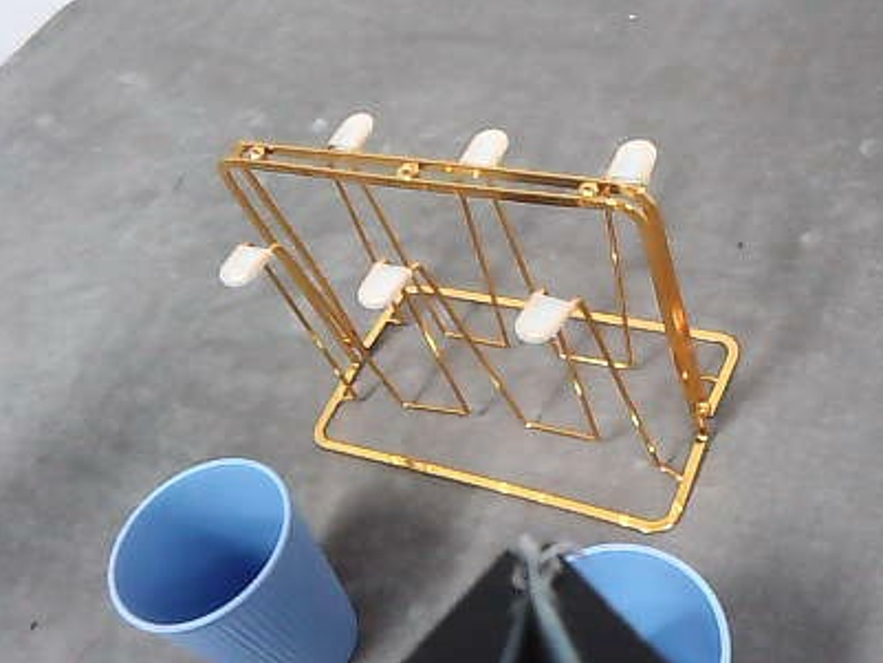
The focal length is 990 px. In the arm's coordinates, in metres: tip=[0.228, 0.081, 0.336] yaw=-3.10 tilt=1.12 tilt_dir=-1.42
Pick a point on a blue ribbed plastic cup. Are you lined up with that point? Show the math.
Blue ribbed plastic cup: at (219, 571)
Going straight down, the gripper lands: below the image
Gap right in the image ~ -0.222 m
Gap up in the image ~ 0.197 m
Image right, in the arm's axes = (cos(yaw), sin(yaw)) = (cos(-3.10), sin(-3.10)) = (-0.999, -0.042)
Image up, in the arm's axes = (-sin(yaw), cos(yaw)) = (0.042, -0.999)
Move = gap right * image right + gap up * image up = -0.222 * (-0.999, -0.042) + 0.197 * (0.042, -0.999) = (0.230, -0.187) m
New position = tip + move = (0.228, 0.081) + (0.230, -0.187) = (0.458, -0.106) m
Length of the move = sqrt(0.230**2 + (-0.187)**2) = 0.296 m
Lined up (within 0.02 m)? 0.296 >= 0.02, so no
